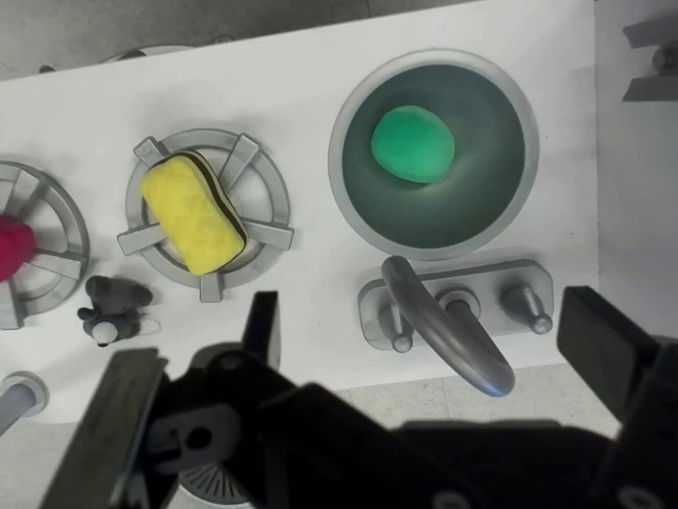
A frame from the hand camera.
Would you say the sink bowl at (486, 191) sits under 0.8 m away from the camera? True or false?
True.
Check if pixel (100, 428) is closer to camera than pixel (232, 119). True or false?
True.
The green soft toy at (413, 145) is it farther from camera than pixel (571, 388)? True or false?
False.
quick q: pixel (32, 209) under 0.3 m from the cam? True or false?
False.
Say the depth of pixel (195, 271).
Looks like 0.376 m.
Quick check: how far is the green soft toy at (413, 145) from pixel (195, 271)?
Best guess: 0.195 m.
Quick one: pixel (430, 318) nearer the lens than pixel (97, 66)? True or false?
True.
